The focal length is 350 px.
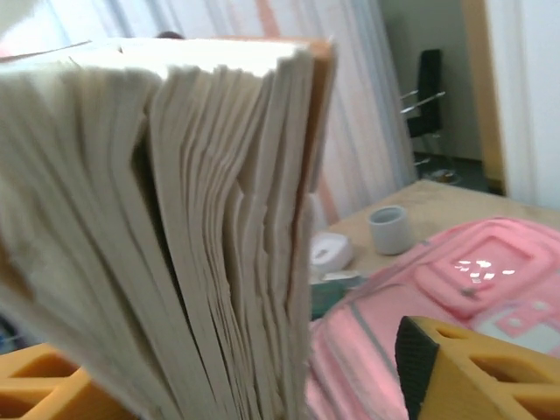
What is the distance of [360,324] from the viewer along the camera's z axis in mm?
444

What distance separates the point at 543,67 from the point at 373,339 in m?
0.565

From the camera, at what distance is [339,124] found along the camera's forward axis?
0.877 m

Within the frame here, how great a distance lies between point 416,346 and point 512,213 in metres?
0.707

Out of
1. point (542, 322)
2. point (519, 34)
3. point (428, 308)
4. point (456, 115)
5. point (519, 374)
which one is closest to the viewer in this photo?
point (519, 374)

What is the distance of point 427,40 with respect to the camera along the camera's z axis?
102.69 inches

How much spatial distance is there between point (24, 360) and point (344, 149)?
2.896ft

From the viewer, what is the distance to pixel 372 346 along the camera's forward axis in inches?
15.84

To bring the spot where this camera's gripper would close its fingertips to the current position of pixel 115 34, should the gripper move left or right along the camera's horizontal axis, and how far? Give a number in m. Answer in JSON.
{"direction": "left", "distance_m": 0.311}

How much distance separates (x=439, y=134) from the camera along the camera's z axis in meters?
2.874

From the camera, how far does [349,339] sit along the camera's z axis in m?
0.422

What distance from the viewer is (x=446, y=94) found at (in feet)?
8.659

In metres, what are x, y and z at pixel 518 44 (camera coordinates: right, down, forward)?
(0.435, -0.296, 0.618)

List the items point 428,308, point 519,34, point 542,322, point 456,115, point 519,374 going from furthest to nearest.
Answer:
point 456,115
point 519,34
point 428,308
point 542,322
point 519,374

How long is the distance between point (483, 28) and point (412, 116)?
7.398 feet

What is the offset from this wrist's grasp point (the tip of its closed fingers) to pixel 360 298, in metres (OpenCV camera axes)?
(0.120, 0.098, 0.406)

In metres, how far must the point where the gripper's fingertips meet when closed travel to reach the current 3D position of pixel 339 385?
0.324

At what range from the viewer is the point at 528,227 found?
48.5cm

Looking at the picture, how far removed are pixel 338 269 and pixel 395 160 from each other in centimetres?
42.6

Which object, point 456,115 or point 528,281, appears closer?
point 528,281

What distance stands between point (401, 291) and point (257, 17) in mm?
632

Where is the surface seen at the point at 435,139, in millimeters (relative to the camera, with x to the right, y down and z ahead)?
(1358, -590, 2960)

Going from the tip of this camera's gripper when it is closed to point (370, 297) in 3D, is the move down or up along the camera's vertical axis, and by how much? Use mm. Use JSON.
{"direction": "down", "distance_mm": 95}

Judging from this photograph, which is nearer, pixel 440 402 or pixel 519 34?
pixel 440 402

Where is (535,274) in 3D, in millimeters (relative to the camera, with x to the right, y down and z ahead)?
(313, 81, 416)

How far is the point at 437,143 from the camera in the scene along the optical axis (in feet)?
9.697

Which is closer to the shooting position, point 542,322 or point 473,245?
point 542,322
